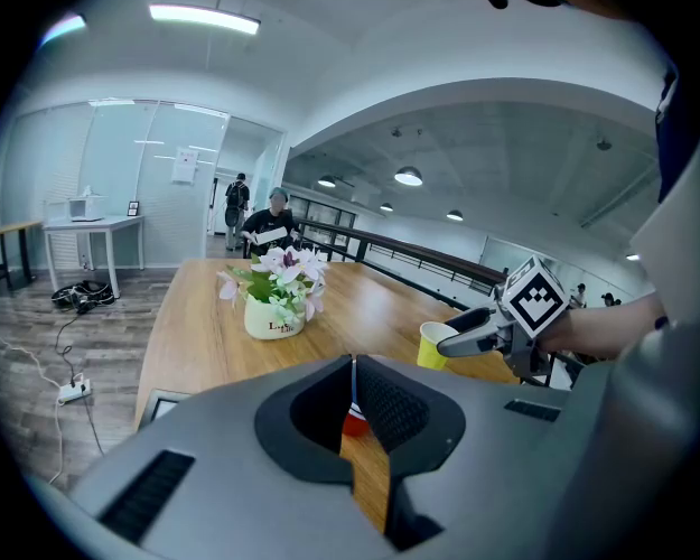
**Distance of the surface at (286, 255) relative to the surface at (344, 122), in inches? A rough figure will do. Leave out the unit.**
86

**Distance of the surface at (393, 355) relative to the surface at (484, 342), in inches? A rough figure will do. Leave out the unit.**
8

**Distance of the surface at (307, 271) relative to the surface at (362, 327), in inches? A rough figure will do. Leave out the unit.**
10

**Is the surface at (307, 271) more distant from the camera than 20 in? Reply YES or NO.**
NO.

